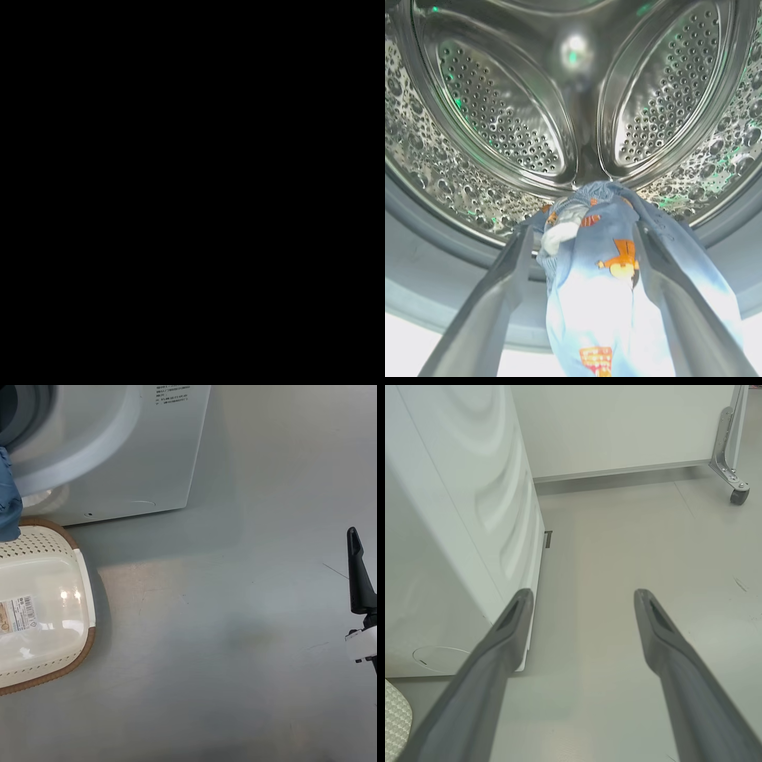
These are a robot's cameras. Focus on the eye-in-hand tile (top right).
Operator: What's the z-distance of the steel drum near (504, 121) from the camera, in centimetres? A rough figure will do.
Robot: 48cm.
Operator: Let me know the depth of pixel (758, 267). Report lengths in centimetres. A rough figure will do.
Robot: 17cm.
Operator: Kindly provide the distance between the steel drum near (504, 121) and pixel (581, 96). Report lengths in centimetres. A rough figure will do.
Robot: 15cm.
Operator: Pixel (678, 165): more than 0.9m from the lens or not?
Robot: No.
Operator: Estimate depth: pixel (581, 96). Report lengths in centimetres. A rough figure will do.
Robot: 44cm.
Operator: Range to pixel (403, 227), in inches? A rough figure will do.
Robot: 7in.
